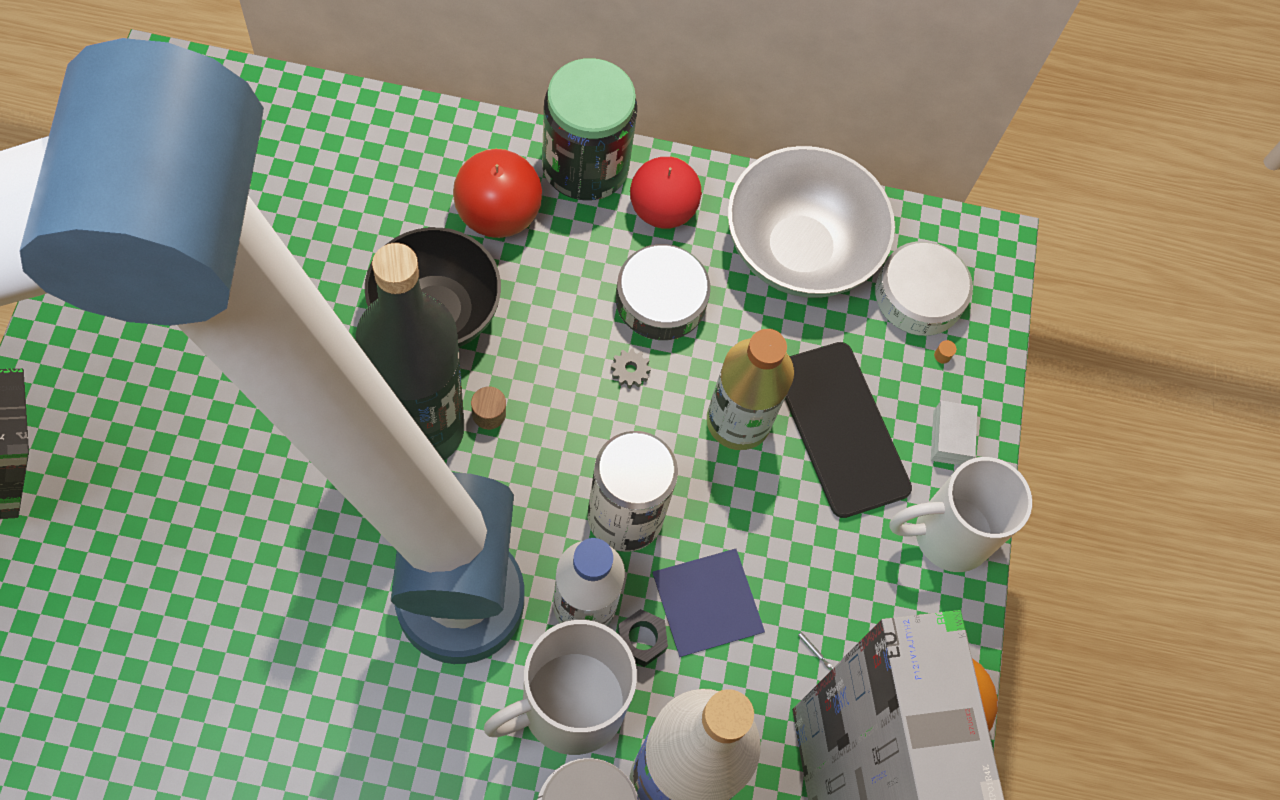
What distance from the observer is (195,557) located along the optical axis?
1167mm

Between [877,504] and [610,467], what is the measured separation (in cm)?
26.8

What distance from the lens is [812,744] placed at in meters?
1.10

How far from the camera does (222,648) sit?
1.14m

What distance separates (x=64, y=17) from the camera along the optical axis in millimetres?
2173

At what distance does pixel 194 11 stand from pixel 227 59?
36.69 inches

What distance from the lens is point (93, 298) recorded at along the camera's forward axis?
57.7cm

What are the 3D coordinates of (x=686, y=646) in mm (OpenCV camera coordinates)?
(39, 206, 1171)

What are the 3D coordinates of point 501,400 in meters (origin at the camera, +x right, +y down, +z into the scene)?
(-0.120, 0.000, 1.217)

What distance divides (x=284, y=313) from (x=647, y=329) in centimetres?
63.6

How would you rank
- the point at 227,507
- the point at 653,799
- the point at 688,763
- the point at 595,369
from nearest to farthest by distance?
the point at 688,763 → the point at 653,799 → the point at 227,507 → the point at 595,369

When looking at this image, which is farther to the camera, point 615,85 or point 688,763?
point 615,85

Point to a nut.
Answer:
(651, 624)

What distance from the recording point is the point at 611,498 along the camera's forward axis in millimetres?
1092

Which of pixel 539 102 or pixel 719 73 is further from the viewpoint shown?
pixel 539 102

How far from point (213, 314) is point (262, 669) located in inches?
24.40

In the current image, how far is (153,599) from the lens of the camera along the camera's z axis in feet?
3.77

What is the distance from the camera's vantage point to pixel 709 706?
85.3 cm
